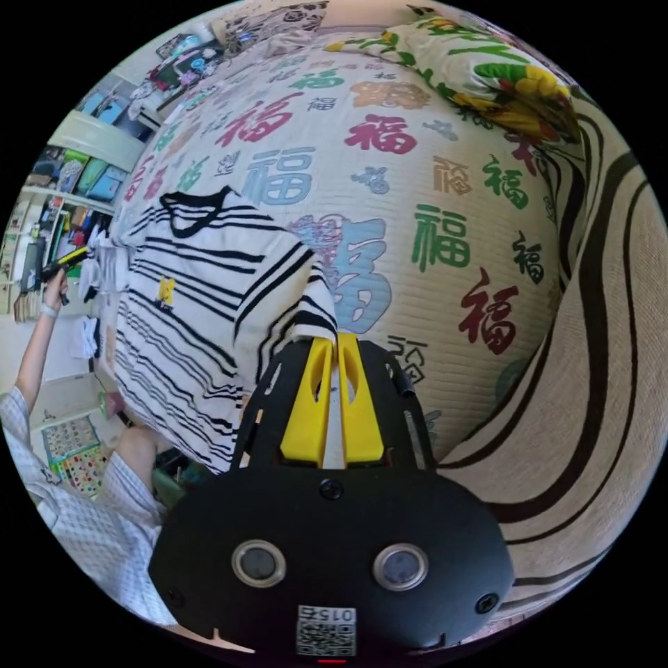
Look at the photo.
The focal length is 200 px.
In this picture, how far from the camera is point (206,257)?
301 mm
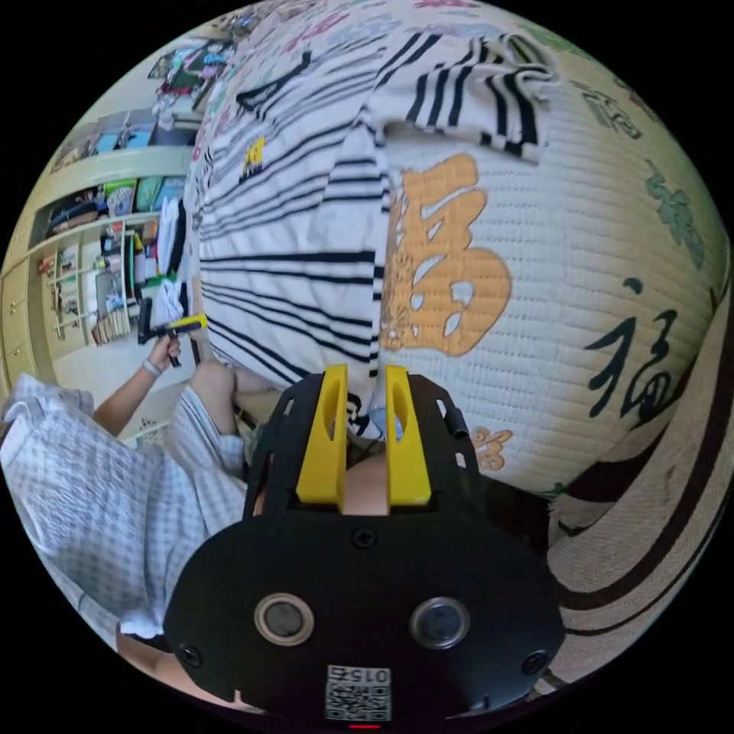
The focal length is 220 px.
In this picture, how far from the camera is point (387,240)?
164 mm
